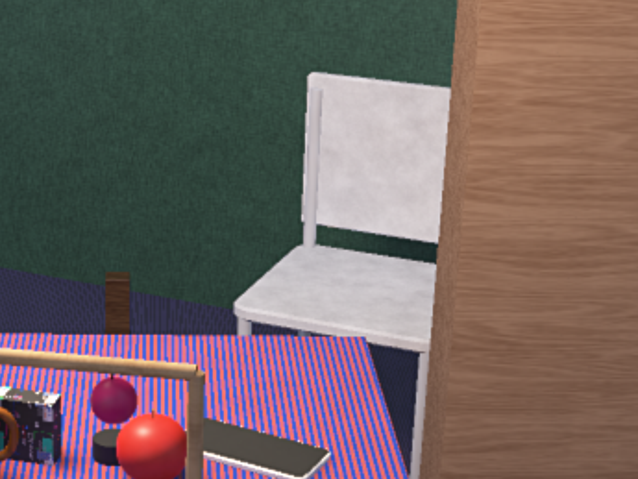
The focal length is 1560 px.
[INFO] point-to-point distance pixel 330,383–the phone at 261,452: 0.21 meters
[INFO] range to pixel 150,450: 1.56 meters
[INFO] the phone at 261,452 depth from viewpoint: 1.66 meters
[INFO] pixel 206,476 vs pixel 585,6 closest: pixel 206,476
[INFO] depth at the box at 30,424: 1.61 meters
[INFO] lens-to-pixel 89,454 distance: 1.65 meters
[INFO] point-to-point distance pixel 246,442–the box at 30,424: 0.24 meters
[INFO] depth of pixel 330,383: 1.85 meters
